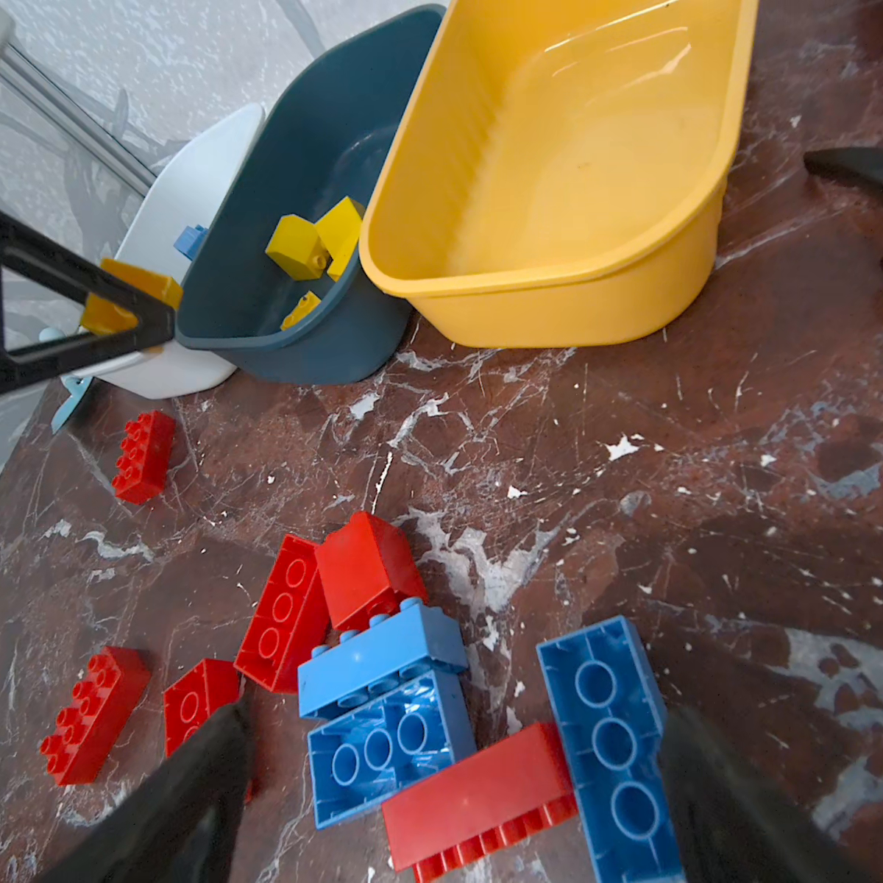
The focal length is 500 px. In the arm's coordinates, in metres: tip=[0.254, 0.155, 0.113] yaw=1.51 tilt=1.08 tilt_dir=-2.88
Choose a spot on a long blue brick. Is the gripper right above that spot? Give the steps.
Long blue brick: pixel (401, 737)
Going straight down, the gripper lands at: (577, 736)
Gap right in the image ~ -0.067 m
Gap up in the image ~ 0.002 m
Image right, in the arm's axes = (cos(yaw), sin(yaw)) = (cos(1.51), sin(1.51)) = (0.061, 0.998)
Image up, in the arm's axes = (-sin(yaw), cos(yaw)) = (-0.998, 0.061)
Move = gap right * image right + gap up * image up = -0.067 * (0.061, 0.998) + 0.002 * (-0.998, 0.061) = (-0.006, -0.067) m
New position = tip + move = (0.254, 0.155) + (-0.006, -0.067) = (0.248, 0.088) m
Length of the move = sqrt((-0.006)**2 + (-0.067)**2) = 0.067 m
Lined up (within 0.02 m)? 0.067 >= 0.02, so no
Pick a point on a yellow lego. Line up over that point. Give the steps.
Yellow lego: pixel (298, 249)
Going straight down, the gripper lands at: (577, 736)
Gap right in the image ~ -0.162 m
Gap up in the image ~ 0.295 m
Image right, in the arm's axes = (cos(yaw), sin(yaw)) = (cos(1.51), sin(1.51)) = (0.061, 0.998)
Image up, in the arm's axes = (-sin(yaw), cos(yaw)) = (-0.998, 0.061)
Move = gap right * image right + gap up * image up = -0.162 * (0.061, 0.998) + 0.295 * (-0.998, 0.061) = (-0.304, -0.144) m
New position = tip + move = (0.254, 0.155) + (-0.304, -0.144) = (-0.050, 0.011) m
Length of the move = sqrt((-0.304)**2 + (-0.144)**2) = 0.336 m
Lined up already (within 0.02 m)? 0.336 >= 0.02, so no
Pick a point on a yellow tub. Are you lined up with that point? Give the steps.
Yellow tub: pixel (548, 200)
Going straight down, the gripper lands at: (577, 736)
Gap right in the image ~ 0.016 m, ignoring height (the point only appears left of the landing spot because of the viewpoint)
Gap up in the image ~ 0.249 m
Image right, in the arm's axes = (cos(yaw), sin(yaw)) = (cos(1.51), sin(1.51)) = (0.061, 0.998)
Image up, in the arm's axes = (-sin(yaw), cos(yaw)) = (-0.998, 0.061)
Move = gap right * image right + gap up * image up = 0.016 * (0.061, 0.998) + 0.249 * (-0.998, 0.061) = (-0.248, 0.031) m
New position = tip + move = (0.254, 0.155) + (-0.248, 0.031) = (0.006, 0.186) m
Length of the move = sqrt((-0.248)**2 + 0.031**2) = 0.250 m
Lined up (within 0.02 m)? 0.250 >= 0.02, so no
